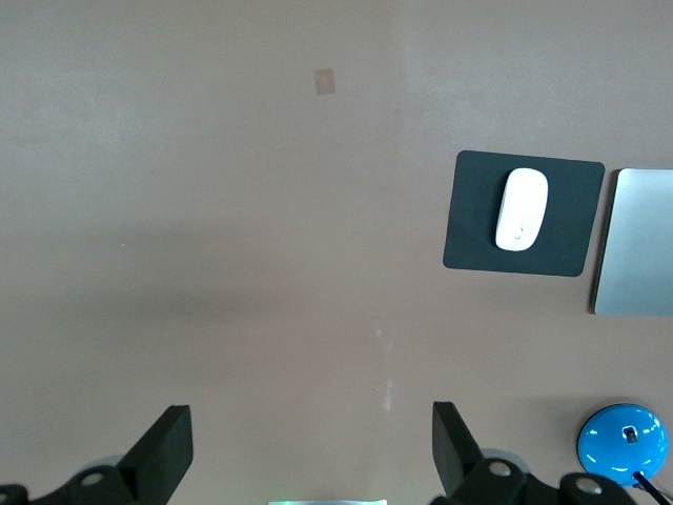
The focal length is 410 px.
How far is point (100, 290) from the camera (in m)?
0.565
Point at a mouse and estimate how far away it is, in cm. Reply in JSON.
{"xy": [527, 188], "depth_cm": 52.7}
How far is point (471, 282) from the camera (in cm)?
58.1
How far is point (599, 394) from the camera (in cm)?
62.9
